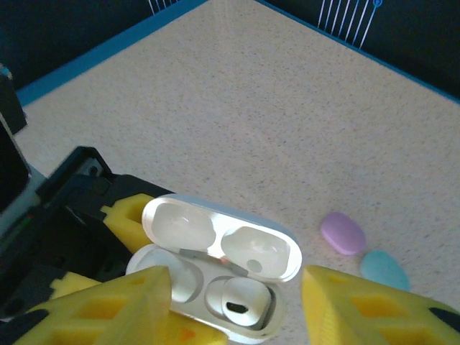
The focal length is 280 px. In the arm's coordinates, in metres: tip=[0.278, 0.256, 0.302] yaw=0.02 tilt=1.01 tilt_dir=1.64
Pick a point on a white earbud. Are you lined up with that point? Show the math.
White earbud: at (244, 302)
Spot straight below the gripper: (236, 282)
Gap right in the image ≈ 0.003 m
Gap up in the image ≈ -0.007 m
Image right, in the arm's axes = (cos(yaw), sin(yaw)) = (cos(0.02), sin(0.02)) = (1.000, 0.020)
Image up, in the arm's axes = (-sin(yaw), cos(yaw)) = (-0.020, 1.000)
Move = gap right × image right + gap up × image up = 0.003 × (1.000, 0.020) + (-0.007) × (-0.020, 1.000) = (0.003, -0.007) m
Target = tip + move = (0.278, 0.256) + (0.003, -0.007) = (0.281, 0.249) m
Distance to move = √(0.003² + (-0.007)²) = 0.008 m
Lined up (within 0.02 m)? 0.008 < 0.02, so yes
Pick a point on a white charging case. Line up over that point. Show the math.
White charging case: at (215, 277)
Spot straight below the gripper: (236, 282)
Gap right in the image ≈ -0.007 m
Gap up in the image ≈ 0.002 m
Image right, in the arm's axes = (cos(yaw), sin(yaw)) = (cos(0.02), sin(0.02)) = (1.000, 0.020)
Image up, in the arm's axes = (-sin(yaw), cos(yaw)) = (-0.020, 1.000)
Move = gap right × image right + gap up × image up = -0.007 × (1.000, 0.020) + 0.002 × (-0.020, 1.000) = (-0.007, 0.002) m
Target = tip + move = (0.278, 0.256) + (-0.007, 0.002) = (0.271, 0.258) m
Distance to move = √((-0.007)² + 0.002²) = 0.007 m
Already lined up (within 0.02 m)? 0.007 < 0.02, so yes
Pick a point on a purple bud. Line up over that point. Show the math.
Purple bud: at (343, 233)
Spot straight below the gripper: (236, 282)
Gap right in the image ≈ 0.122 m
Gap up in the image ≈ 0.106 m
Image right, in the arm's axes = (cos(yaw), sin(yaw)) = (cos(0.02), sin(0.02)) = (1.000, 0.020)
Image up, in the arm's axes = (-sin(yaw), cos(yaw)) = (-0.020, 1.000)
Move = gap right × image right + gap up × image up = 0.122 × (1.000, 0.020) + 0.106 × (-0.020, 1.000) = (0.120, 0.108) m
Target = tip + move = (0.278, 0.256) + (0.120, 0.108) = (0.398, 0.364) m
Distance to move = √(0.120² + 0.108²) = 0.161 m
Already lined up (within 0.02 m)? 0.161 ≥ 0.02, so no
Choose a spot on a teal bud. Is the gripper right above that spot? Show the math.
Teal bud: at (384, 269)
Spot straight below the gripper: (236, 282)
Gap right in the image ≈ 0.163 m
Gap up in the image ≈ 0.060 m
Image right, in the arm's axes = (cos(yaw), sin(yaw)) = (cos(0.02), sin(0.02)) = (1.000, 0.020)
Image up, in the arm's axes = (-sin(yaw), cos(yaw)) = (-0.020, 1.000)
Move = gap right × image right + gap up × image up = 0.163 × (1.000, 0.020) + 0.060 × (-0.020, 1.000) = (0.162, 0.063) m
Target = tip + move = (0.278, 0.256) + (0.162, 0.063) = (0.440, 0.319) m
Distance to move = √(0.162² + 0.063²) = 0.174 m
Lined up (within 0.02 m)? 0.174 ≥ 0.02, so no
